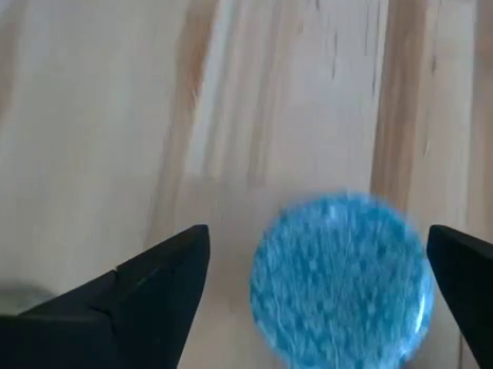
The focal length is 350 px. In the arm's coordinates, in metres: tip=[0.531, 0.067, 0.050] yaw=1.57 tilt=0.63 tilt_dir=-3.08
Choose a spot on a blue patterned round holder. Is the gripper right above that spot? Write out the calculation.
Blue patterned round holder: pixel (342, 279)
Spot straight below the gripper: (324, 239)
Gap right in the image ≈ 0.005 m
Gap up in the image ≈ -0.013 m
Image right, in the arm's axes = (cos(yaw), sin(yaw)) = (cos(1.57), sin(1.57)) = (0.001, 1.000)
Image up, in the arm's axes = (-sin(yaw), cos(yaw)) = (-1.000, 0.001)
Move = gap right × image right + gap up × image up = 0.005 × (0.001, 1.000) + (-0.013) × (-1.000, 0.001) = (0.013, 0.005) m
Target = tip + move = (0.531, 0.067) + (0.013, 0.005) = (0.544, 0.072) m
Length of the move = √(0.013² + 0.005²) = 0.014 m
Lined up (within 0.02 m)? 0.014 < 0.02, so yes
